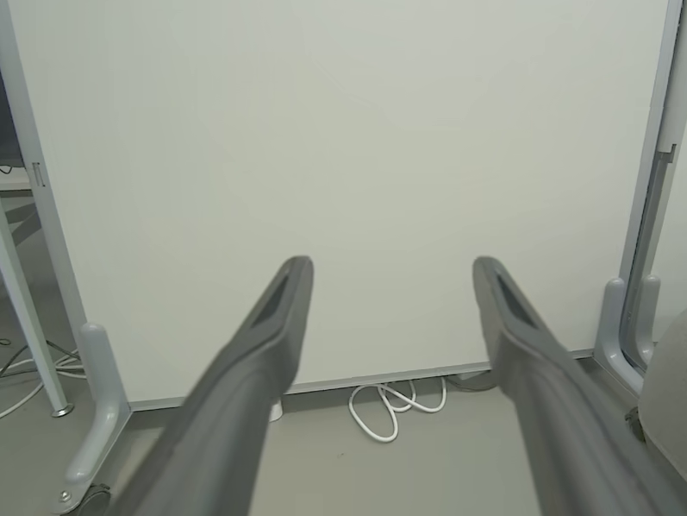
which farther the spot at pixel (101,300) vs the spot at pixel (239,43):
The spot at pixel (101,300)
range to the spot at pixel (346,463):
74.5 centimetres
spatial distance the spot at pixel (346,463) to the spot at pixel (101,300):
49.1 centimetres
